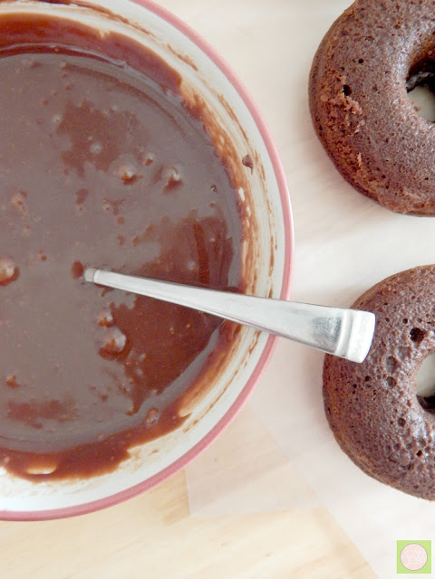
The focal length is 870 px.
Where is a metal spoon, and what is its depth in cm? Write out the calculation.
Pixel: (261, 314)
Edges: (84, 273), (370, 338)
Apparent span = √((370 − 84)² + (338 − 273)²) = 293 px
True span ≈ 10.0 cm
Depth = focal length × true span / apparent span = 870 × 10.0 / 293 = 29.7 cm
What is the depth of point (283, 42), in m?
0.376
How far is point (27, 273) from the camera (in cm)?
34.4
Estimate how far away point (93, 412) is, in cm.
35.3
